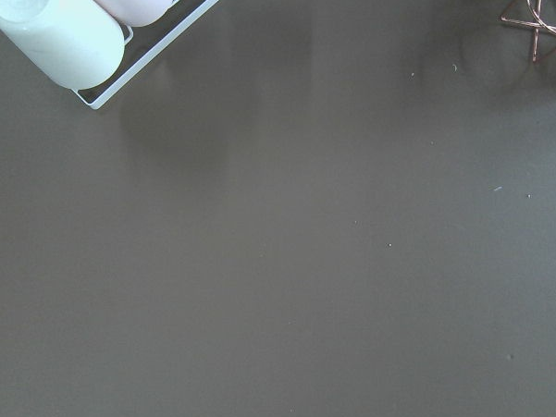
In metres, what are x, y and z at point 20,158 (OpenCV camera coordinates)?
(-0.264, -0.051, 0.442)

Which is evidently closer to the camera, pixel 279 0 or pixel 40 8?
pixel 40 8

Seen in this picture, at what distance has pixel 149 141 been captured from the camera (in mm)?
445

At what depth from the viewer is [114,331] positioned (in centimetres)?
42.3

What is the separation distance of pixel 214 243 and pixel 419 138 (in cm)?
23.7

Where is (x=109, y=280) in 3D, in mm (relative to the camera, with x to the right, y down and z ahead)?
(-167, 72, 429)

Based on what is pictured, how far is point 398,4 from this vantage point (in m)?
0.461

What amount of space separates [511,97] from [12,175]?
523 millimetres

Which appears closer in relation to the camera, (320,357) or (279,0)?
(320,357)

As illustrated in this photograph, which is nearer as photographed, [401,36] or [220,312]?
[220,312]

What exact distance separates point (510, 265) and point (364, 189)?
165 millimetres

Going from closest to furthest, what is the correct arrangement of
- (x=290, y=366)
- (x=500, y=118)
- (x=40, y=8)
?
1. (x=40, y=8)
2. (x=290, y=366)
3. (x=500, y=118)

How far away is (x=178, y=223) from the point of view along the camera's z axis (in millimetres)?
435

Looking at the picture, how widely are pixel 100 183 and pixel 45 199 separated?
5.7 centimetres

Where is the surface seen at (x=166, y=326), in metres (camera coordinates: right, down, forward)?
(-0.110, 0.116, 0.424)

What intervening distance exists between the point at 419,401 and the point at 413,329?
6.9 cm

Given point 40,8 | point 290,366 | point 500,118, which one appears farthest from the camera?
point 500,118

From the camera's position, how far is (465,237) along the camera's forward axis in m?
0.434

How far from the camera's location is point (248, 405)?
0.415 metres

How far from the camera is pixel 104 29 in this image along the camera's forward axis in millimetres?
345

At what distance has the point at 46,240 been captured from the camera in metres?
0.433

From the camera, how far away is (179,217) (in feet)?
1.431

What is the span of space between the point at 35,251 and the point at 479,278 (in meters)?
0.445
